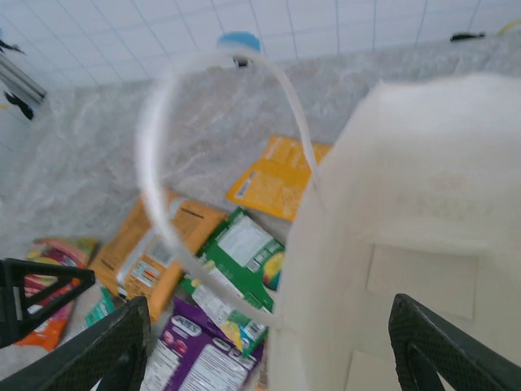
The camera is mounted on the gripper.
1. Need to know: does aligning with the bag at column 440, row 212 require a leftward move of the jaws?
No.
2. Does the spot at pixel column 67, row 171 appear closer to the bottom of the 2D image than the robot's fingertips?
No.
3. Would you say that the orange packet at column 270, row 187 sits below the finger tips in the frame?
No.
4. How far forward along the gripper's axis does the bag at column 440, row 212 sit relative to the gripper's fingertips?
~19.4 centimetres.
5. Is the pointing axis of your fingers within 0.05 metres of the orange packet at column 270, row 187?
No.
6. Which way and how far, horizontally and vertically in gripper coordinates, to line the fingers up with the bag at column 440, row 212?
Right by 16.3 centimetres, down by 7.2 centimetres.
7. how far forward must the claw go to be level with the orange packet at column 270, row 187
~33.5 centimetres.
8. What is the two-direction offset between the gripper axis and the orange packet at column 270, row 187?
Right by 0.3 centimetres, down by 11.1 centimetres.
